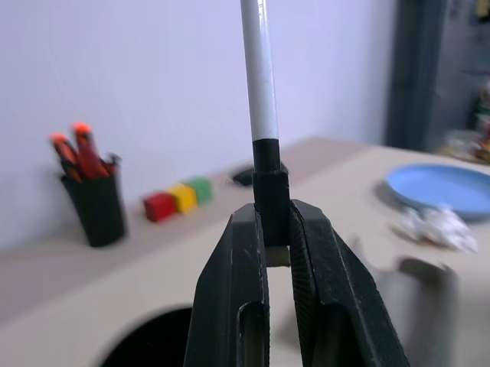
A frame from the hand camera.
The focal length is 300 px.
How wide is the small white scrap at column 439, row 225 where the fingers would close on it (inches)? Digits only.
2.1
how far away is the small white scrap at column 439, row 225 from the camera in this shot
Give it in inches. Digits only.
15.7
